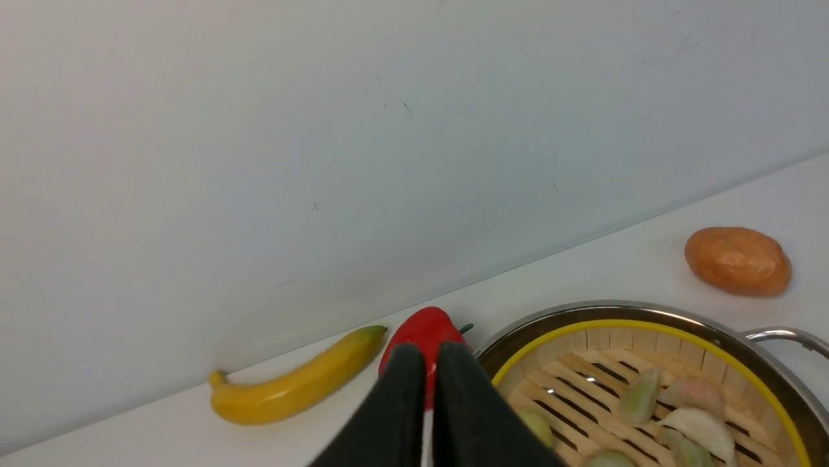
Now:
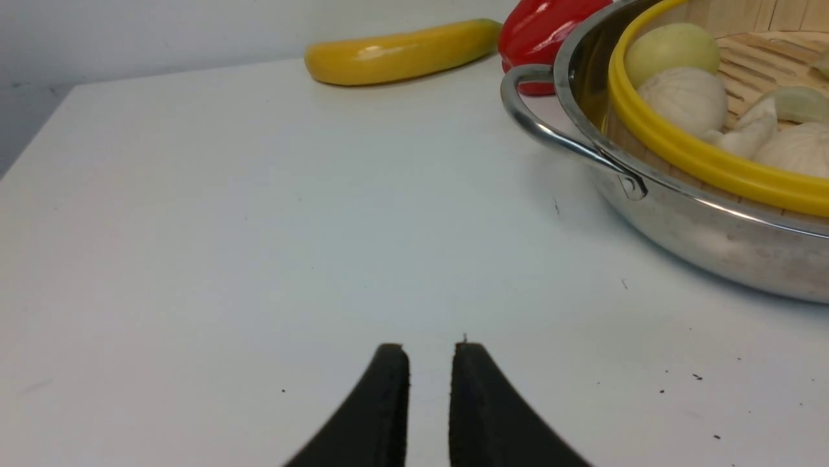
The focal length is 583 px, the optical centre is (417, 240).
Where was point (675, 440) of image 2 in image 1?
out of view
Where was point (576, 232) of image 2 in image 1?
out of view
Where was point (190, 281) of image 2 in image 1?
out of view
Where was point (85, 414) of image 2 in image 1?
out of view
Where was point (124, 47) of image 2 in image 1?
[41, 417]
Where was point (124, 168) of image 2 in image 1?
out of view
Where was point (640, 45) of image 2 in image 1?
hidden
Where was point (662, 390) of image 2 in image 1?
out of view
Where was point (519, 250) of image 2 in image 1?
out of view
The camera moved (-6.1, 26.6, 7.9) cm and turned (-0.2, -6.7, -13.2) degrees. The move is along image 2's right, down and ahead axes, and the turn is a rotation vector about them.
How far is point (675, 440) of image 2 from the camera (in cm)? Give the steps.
In image 1: out of view, so can't triangulate
Estimated depth ≈ 24.1 cm
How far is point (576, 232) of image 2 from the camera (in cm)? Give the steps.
In image 1: out of view, so can't triangulate
Estimated depth ≈ 33.8 cm
